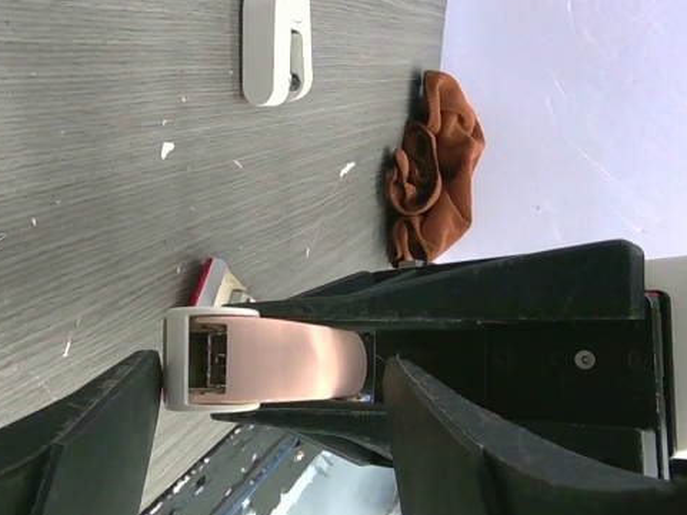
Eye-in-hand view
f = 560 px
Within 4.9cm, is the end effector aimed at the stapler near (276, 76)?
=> Yes.
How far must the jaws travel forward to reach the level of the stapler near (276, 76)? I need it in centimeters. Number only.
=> 20.5
